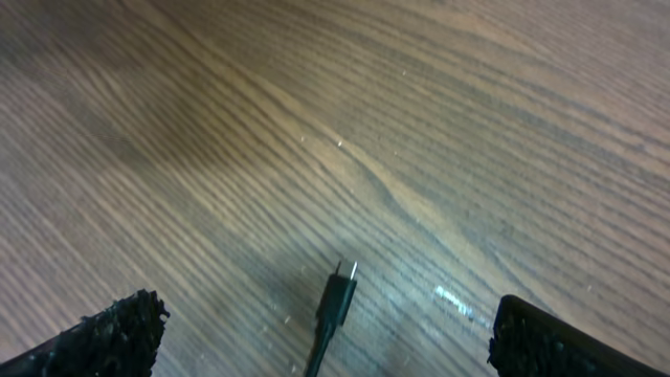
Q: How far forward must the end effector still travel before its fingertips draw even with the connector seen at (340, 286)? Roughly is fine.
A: About 2 inches.
